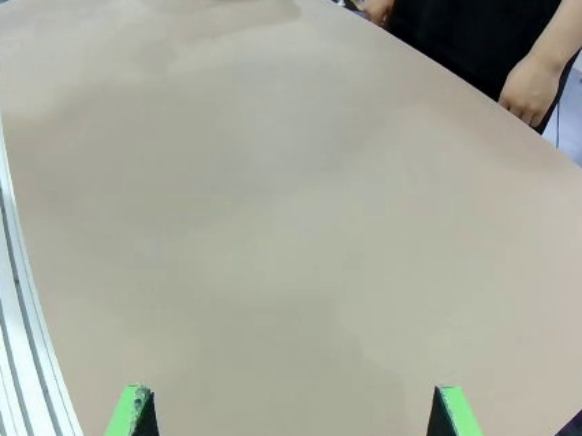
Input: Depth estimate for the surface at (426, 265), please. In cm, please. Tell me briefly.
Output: 41.3 centimetres or so.
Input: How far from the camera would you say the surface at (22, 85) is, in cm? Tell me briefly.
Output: Around 61.7 centimetres.
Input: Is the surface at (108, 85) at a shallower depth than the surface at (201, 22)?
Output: Yes.
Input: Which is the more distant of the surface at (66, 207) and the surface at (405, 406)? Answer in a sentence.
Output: That's the surface at (66, 207).
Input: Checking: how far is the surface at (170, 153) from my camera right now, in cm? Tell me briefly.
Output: About 50.4 centimetres from the camera.
